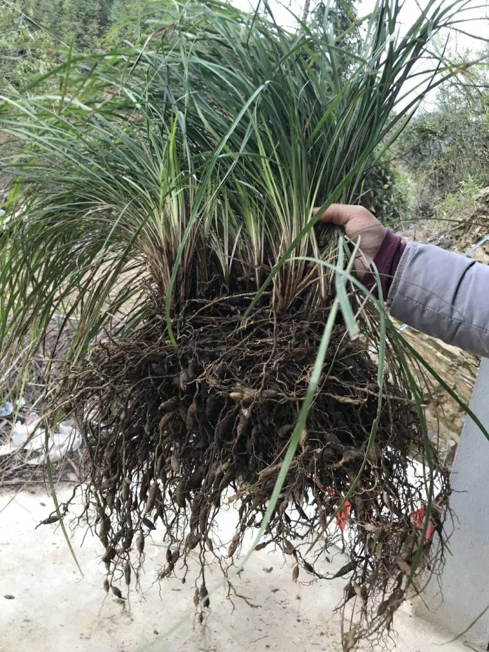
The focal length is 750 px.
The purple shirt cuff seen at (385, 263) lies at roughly 1.018 m from the camera.
